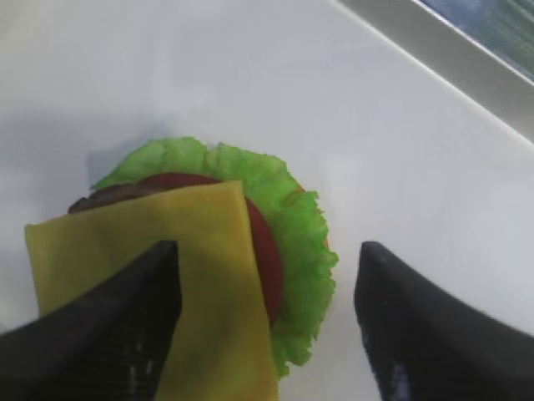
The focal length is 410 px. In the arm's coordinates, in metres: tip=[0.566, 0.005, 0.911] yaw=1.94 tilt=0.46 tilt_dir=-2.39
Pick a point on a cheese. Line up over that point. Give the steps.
Cheese: pixel (219, 359)
Going straight down, the gripper lands at: (285, 255)
Error right in the picture ≈ -0.023 m
Error up in the picture ≈ -0.036 m
Picture right, in the arm's axes = (cos(yaw), sin(yaw)) = (cos(1.94), sin(1.94)) = (-0.361, 0.933)
Picture up, in the arm's axes = (-sin(yaw), cos(yaw)) = (-0.933, -0.361)
Move = error right × picture right + error up × picture up = -0.023 × (-0.361, 0.933) + (-0.036) × (-0.933, -0.361) = (0.042, -0.008) m
Target = tip + move = (0.566, 0.005) + (0.042, -0.008) = (0.608, -0.003) m
Length of the move = √(0.042² + (-0.008)²) = 0.043 m
Lined up already (within 0.02 m)? 0.043 ≥ 0.02, so no
